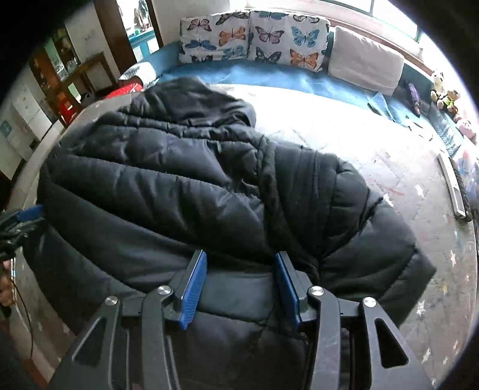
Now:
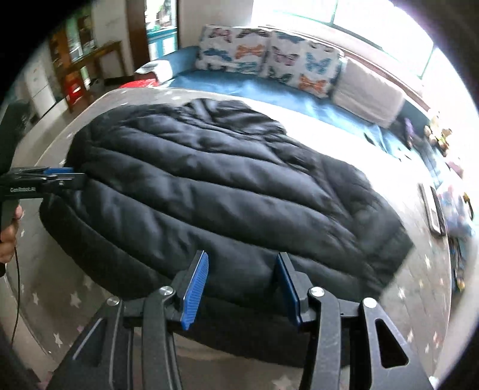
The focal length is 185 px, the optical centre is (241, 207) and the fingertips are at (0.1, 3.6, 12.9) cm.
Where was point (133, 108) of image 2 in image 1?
[83, 128]
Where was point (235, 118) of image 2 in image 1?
[180, 104]
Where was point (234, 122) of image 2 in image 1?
[179, 110]
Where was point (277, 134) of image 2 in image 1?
[230, 126]
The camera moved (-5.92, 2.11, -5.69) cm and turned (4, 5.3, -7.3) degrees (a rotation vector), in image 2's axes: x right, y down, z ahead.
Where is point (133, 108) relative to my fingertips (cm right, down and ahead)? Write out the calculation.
In image 1: (83, 128)
Lens distortion: too large to triangulate
Depth by eye ≈ 19.6 cm
Right of the camera ≈ -14.8 cm
Down from the camera ≈ -13.6 cm
Offset = (right, down, depth) − fingertips = (-14.8, -13.6, 19.6) − (0.1, 3.6, 12.9) = (-14.9, -17.2, 6.7) cm
Would closing now pinch that exact spot? no
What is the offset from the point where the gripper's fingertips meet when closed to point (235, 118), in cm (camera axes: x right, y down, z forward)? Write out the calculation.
In image 1: (180, 104)
Lens distortion: too large to triangulate
Depth by eye ≈ 22.3 cm
Right of the camera ≈ -0.8 cm
Down from the camera ≈ -11.7 cm
Offset = (right, down, depth) − fingertips = (-0.8, -11.7, 22.3) − (0.1, 3.6, 12.9) = (-0.9, -15.3, 9.4) cm
Would closing now pinch that exact spot? no
